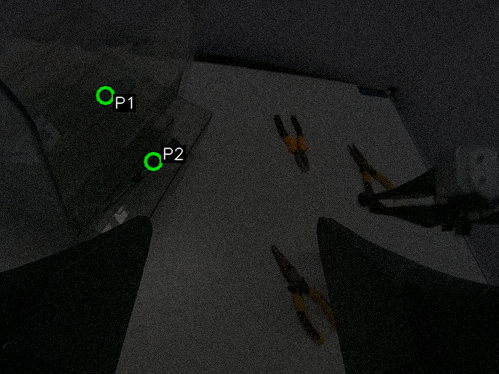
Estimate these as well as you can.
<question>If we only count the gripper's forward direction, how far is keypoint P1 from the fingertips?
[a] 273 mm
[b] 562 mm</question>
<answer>a</answer>
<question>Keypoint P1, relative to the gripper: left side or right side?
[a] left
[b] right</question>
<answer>a</answer>
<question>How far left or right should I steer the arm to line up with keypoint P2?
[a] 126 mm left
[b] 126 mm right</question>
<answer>a</answer>
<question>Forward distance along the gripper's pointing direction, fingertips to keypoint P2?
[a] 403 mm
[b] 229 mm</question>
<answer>b</answer>
